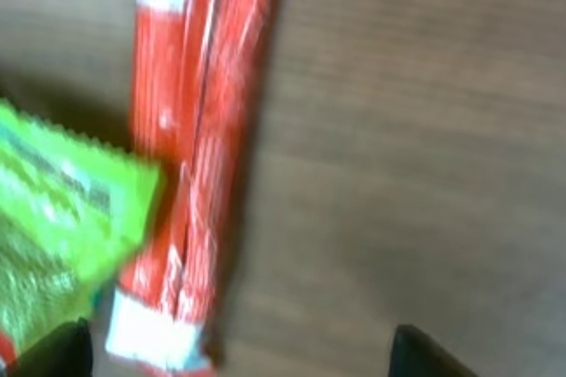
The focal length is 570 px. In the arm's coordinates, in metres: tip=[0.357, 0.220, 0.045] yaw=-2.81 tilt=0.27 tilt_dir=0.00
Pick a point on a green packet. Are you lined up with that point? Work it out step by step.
Green packet: at (25, 199)
Spot straight below the gripper: (297, 205)
Gap right in the picture: about -0.073 m
Gap up in the picture: about -0.002 m
Picture right, in the arm's axes = (cos(yaw), sin(yaw)) = (cos(-2.81), sin(-2.81)) = (-0.946, -0.326)
Picture up, in the arm's axes = (-sin(yaw), cos(yaw)) = (0.326, -0.946)
Move = gap right * picture right + gap up * picture up = -0.073 * (-0.946, -0.326) + (-0.002) * (0.326, -0.946) = (0.068, 0.026) m
New position = tip + move = (0.357, 0.220) + (0.068, 0.026) = (0.425, 0.246) m
Distance to move = sqrt(0.068^2 + 0.026^2) = 0.073 m
Lined up (within 0.02 m)? 0.073 >= 0.02, so no
